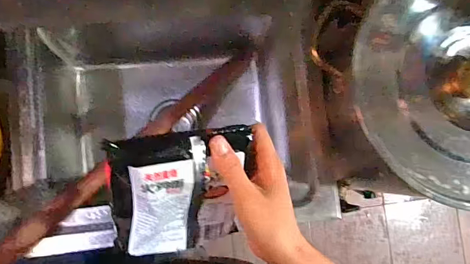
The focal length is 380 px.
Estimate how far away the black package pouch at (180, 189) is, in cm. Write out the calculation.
Opposite edges: (108, 164), (254, 165)
Real span ≈ 14.1 cm
Span in the image = √((254 - 108)² + (165 - 164)²) = 146 px
Depth = focal length × real span / span in the image = 380 × 14.1 / 146 = 36.7 cm
